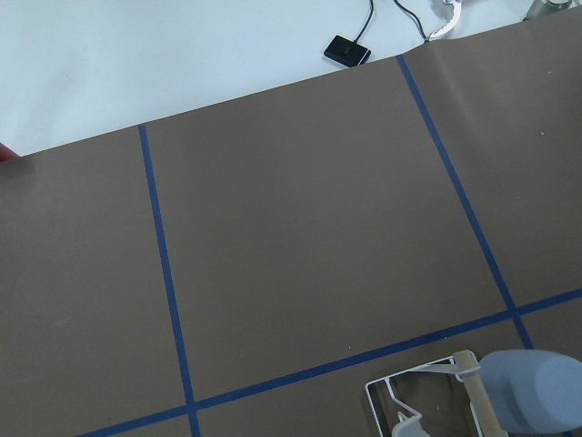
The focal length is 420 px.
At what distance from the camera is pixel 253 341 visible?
515mm

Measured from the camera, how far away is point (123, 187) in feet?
1.944

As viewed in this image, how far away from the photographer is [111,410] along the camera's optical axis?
49.8cm

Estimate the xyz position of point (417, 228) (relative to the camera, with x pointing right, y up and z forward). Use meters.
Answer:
(0.165, -0.010, 0.549)

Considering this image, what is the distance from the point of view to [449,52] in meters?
0.635

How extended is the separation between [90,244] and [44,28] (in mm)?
529

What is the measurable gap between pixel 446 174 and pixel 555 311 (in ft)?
0.700

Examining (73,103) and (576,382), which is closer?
(576,382)

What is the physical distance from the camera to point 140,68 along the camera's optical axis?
78.0 cm

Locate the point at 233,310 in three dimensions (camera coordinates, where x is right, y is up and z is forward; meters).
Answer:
(-0.072, -0.113, 0.528)

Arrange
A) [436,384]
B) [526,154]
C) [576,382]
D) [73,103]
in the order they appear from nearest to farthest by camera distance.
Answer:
[576,382]
[436,384]
[526,154]
[73,103]

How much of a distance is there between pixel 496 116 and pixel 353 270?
0.997 ft

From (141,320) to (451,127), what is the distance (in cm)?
49.0

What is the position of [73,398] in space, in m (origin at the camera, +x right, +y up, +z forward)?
(-0.261, -0.213, 0.505)

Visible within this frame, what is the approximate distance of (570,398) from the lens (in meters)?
0.335

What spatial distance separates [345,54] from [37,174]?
536 mm

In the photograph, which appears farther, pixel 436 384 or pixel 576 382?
pixel 436 384

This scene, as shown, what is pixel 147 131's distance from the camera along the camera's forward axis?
62.0 cm

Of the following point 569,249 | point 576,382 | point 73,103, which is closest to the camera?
point 576,382

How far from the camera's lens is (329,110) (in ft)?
2.015

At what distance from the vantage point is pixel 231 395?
1.627ft

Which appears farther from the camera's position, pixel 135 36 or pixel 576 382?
pixel 135 36

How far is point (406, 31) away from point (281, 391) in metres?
0.655
